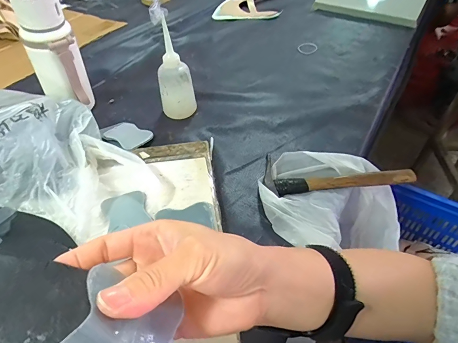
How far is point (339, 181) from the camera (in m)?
0.490
